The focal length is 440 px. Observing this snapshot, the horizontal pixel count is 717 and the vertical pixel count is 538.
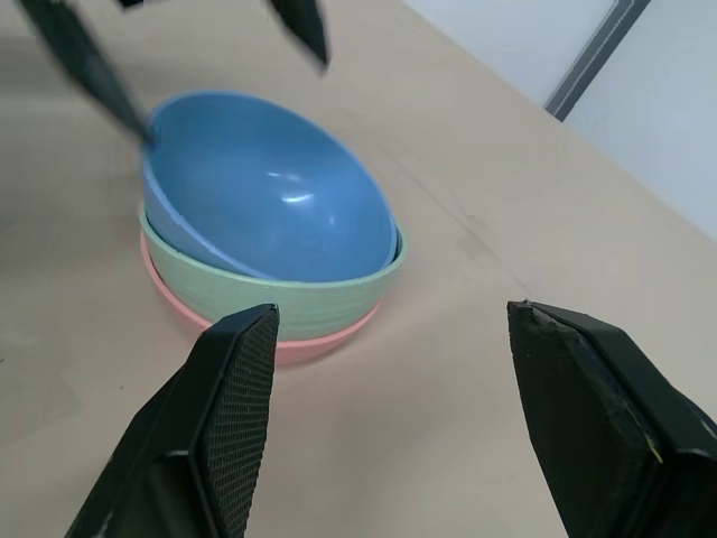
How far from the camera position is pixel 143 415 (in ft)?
0.206

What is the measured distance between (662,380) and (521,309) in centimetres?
3.3

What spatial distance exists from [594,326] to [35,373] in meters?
0.230

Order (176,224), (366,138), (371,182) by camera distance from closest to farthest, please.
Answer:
(176,224)
(371,182)
(366,138)

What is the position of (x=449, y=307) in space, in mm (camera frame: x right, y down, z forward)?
(70, 29, 319)

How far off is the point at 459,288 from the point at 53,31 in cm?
28.1

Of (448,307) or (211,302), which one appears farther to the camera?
(448,307)

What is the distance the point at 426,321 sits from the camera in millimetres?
301

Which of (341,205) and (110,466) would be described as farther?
(341,205)

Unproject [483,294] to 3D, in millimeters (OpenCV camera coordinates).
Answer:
(102, 21, 344)

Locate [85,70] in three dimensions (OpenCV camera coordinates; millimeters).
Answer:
(-98, -72, 160)

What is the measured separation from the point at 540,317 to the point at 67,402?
8.17 inches

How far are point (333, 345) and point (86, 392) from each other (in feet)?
0.395

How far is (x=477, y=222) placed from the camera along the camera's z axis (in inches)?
16.05

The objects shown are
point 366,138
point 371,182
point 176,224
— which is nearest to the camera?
point 176,224

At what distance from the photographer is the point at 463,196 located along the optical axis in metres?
0.426

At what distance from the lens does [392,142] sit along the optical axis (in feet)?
1.454

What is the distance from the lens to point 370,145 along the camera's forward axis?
42.6 centimetres

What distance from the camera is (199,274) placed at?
0.188 metres

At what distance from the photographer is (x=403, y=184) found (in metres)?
0.405

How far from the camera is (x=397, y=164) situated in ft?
1.385

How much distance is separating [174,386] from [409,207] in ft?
1.097

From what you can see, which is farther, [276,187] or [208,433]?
[276,187]
